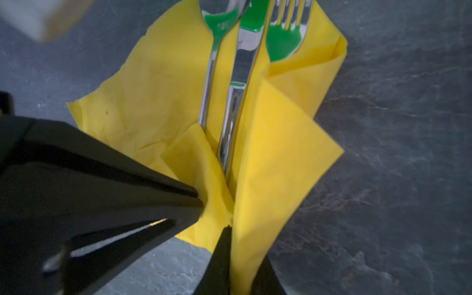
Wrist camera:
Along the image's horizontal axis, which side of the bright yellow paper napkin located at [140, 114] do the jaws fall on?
right
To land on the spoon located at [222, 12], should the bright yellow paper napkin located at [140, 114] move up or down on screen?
up
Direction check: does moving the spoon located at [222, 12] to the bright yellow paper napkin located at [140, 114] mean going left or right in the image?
left
